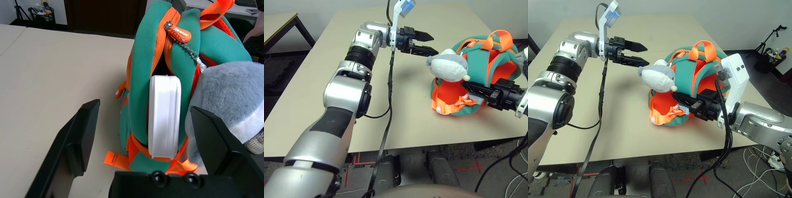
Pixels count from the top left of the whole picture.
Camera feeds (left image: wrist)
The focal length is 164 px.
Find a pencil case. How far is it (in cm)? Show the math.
Pixel: (164, 115)
Opposite edges: (148, 117), (179, 119)
Span in pixels = √((179 - 148)² + (119 - 117)²) = 31 px
Physical span ≈ 3.0 cm
Distance from the camera = focal length · physical span / span in pixels = 164 · 3.0 / 31 = 15.9 cm
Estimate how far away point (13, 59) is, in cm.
46.9
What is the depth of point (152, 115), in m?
0.159
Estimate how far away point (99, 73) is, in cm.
45.5
